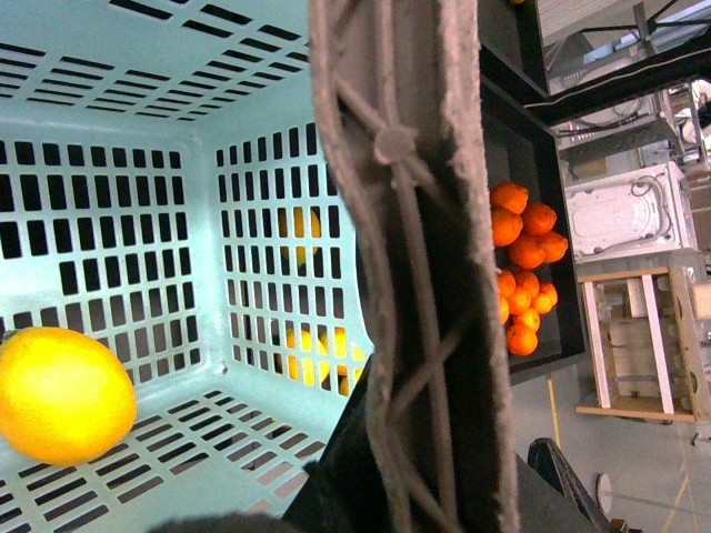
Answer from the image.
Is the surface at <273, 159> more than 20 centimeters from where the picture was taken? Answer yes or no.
Yes
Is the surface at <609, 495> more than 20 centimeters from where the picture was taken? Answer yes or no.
No
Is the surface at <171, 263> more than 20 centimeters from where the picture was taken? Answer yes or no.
Yes
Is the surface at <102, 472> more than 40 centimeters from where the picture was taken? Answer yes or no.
No
